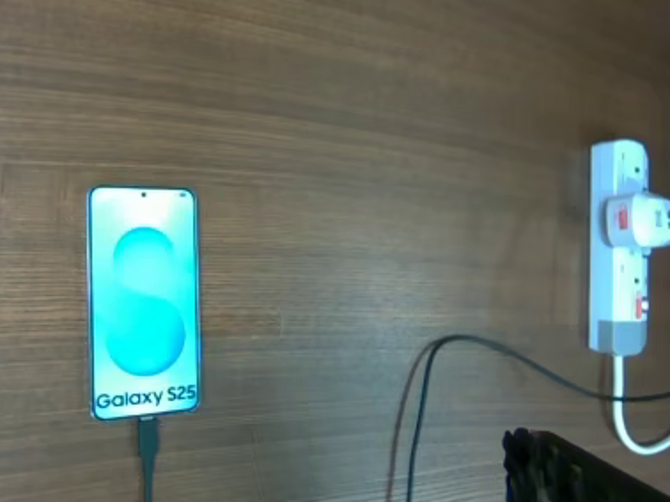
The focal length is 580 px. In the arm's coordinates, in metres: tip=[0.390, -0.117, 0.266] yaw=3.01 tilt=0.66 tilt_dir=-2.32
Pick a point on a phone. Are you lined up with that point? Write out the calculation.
Phone: at (142, 266)
Going straight down, the gripper lands at: (62, 334)
Offset right in the image ≈ 0.048 m
Offset up in the image ≈ 0.042 m
Image right, in the arm's axes = (cos(yaw), sin(yaw)) = (cos(3.01), sin(3.01)) = (-0.991, 0.131)
Image up, in the arm's axes = (-sin(yaw), cos(yaw)) = (-0.131, -0.991)
Move = offset right × image right + offset up × image up = 0.048 × (-0.991, 0.131) + 0.042 × (-0.131, -0.991) = (-0.053, -0.035) m
New position = tip + move = (0.390, -0.117) + (-0.053, -0.035) = (0.337, -0.152) m
Distance to move = √((-0.053)² + (-0.035)²) = 0.064 m
Lined up (within 0.02 m)? 0.064 ≥ 0.02, so no
